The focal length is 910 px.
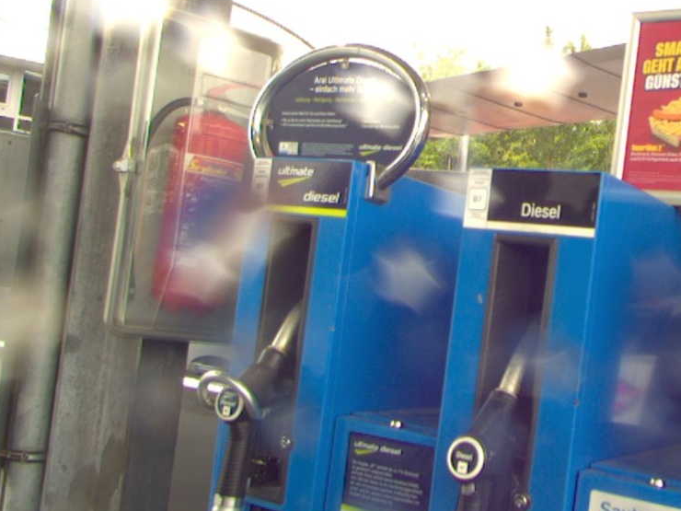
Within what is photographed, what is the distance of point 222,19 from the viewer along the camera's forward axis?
2.06 metres

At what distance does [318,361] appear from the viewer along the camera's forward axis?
298 cm

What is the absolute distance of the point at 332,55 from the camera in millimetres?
1489

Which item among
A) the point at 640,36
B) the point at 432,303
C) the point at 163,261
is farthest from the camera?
the point at 163,261

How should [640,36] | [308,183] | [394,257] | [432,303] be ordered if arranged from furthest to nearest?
[432,303] → [308,183] → [394,257] → [640,36]

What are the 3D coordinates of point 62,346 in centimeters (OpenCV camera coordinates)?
(-109, 35, 382)

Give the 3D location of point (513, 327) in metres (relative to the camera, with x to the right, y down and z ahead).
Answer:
(0.35, 0.14, 1.78)

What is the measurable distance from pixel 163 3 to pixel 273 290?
2.23ft

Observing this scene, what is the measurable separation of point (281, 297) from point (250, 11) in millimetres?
613

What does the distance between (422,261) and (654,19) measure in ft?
1.63

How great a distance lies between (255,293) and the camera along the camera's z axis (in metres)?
1.90

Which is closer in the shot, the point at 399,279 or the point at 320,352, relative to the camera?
the point at 399,279

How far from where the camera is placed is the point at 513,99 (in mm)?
14338

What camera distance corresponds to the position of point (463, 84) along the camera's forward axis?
45.7 feet

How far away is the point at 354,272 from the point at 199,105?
0.75 m

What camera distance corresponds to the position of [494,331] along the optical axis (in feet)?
5.47

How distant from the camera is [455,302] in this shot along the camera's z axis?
62.3 inches

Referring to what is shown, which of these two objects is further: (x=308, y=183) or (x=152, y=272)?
(x=152, y=272)

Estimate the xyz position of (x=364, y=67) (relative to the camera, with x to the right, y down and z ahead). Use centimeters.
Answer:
(4, -29, 149)

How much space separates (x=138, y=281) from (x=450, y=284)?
691mm

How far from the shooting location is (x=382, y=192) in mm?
1438

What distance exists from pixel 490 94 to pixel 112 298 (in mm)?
12616

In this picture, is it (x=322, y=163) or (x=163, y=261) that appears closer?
(x=322, y=163)
